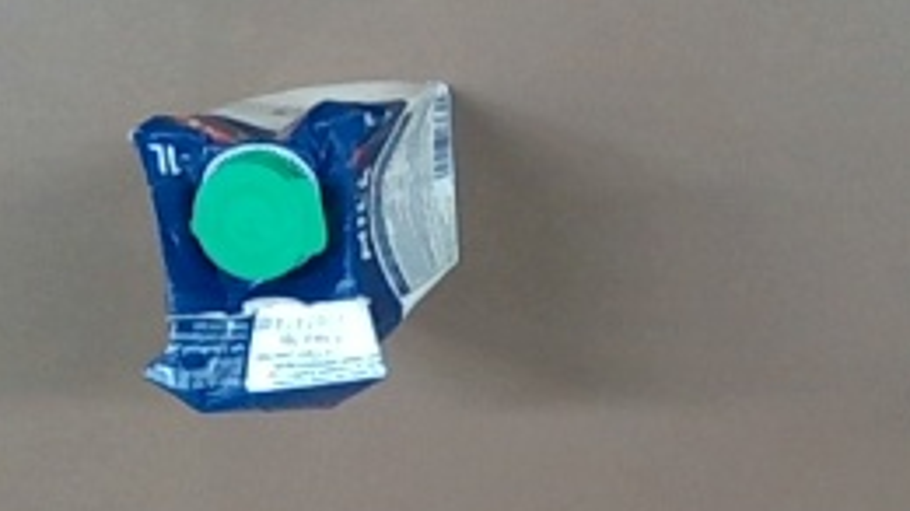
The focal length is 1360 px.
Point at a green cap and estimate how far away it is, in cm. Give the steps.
Position in the image: (257, 208)
Edge pixels: (244, 149), (270, 276)
Apparent size = √((270 - 244)² + (276 - 149)²) = 130 px
Physical size ≈ 3.2 cm
Distance = focal length × physical size / apparent size = 1360 × 3.2 / 130 = 33.5 cm
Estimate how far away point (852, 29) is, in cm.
51.2
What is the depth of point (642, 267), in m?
0.54
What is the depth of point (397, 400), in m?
0.56
